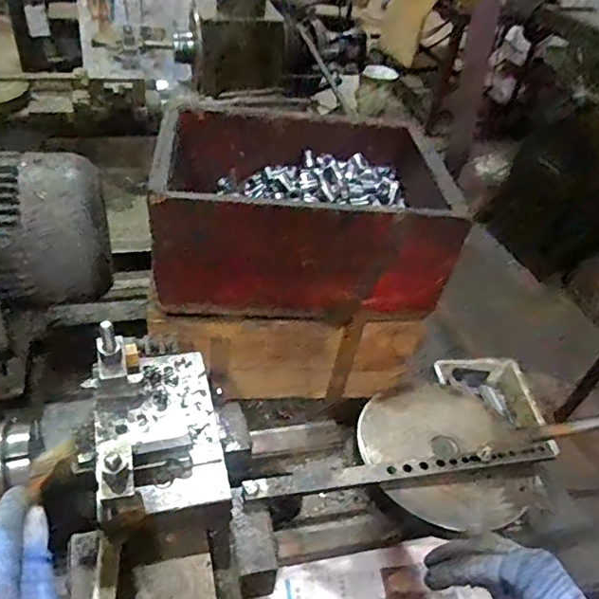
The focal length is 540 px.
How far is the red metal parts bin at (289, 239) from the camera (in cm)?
69.6
